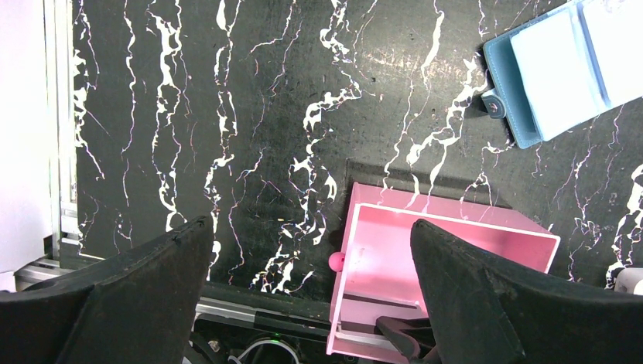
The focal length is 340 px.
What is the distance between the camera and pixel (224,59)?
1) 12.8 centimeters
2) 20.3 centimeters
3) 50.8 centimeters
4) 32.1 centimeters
4
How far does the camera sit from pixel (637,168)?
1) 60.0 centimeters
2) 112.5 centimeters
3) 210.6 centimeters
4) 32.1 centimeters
4
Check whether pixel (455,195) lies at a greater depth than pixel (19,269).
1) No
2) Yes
1
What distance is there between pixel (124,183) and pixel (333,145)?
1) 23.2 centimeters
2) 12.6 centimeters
1
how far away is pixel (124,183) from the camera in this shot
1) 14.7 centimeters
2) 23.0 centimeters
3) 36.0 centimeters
3
